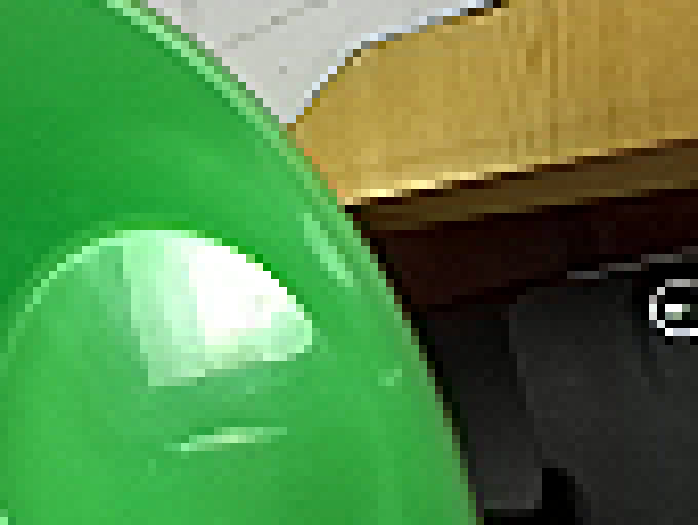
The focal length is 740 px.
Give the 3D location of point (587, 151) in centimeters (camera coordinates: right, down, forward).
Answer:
(8.0, -3.7, 25.3)

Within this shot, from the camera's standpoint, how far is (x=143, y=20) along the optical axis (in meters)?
0.115

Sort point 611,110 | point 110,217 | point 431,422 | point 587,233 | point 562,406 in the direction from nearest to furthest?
point 431,422, point 110,217, point 611,110, point 562,406, point 587,233

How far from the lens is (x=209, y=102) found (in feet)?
0.392

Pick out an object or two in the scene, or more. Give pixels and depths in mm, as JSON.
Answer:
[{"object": "lime green bowl", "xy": [53, 397], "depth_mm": 173}]

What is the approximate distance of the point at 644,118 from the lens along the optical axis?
9.55 inches

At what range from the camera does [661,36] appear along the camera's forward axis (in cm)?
23.9

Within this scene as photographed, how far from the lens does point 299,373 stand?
14.8cm

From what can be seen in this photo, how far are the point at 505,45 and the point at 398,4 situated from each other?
56mm

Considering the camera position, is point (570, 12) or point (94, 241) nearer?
point (94, 241)

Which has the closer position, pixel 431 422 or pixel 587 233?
pixel 431 422

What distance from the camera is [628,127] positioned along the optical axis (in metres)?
0.245

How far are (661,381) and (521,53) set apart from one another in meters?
0.526

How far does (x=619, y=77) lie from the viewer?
24.7cm

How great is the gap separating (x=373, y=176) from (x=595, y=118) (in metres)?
0.089

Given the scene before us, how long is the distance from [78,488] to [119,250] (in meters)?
0.056

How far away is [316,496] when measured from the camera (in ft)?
0.481

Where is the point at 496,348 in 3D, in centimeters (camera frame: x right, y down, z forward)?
(16.5, 9.7, 84.3)
